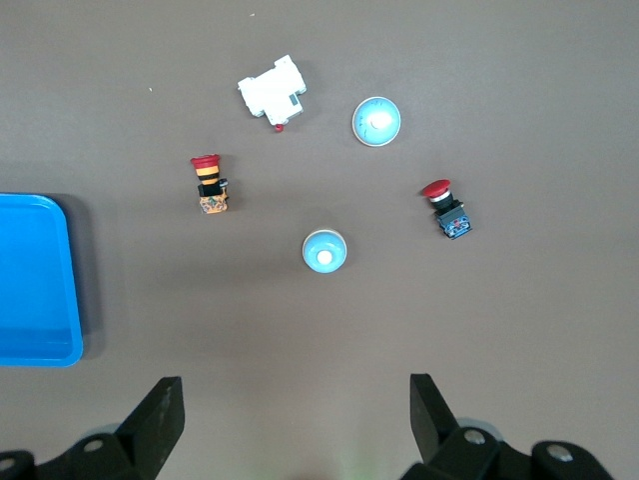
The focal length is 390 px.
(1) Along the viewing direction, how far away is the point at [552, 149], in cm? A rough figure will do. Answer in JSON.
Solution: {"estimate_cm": 53}
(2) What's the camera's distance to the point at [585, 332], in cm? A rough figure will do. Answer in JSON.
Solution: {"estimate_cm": 59}
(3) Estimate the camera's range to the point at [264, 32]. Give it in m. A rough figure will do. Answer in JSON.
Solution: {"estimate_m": 0.50}
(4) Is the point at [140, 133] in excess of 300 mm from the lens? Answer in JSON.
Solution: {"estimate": true}
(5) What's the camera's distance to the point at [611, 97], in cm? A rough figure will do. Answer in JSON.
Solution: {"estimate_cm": 51}
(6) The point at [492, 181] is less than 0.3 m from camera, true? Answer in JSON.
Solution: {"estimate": false}
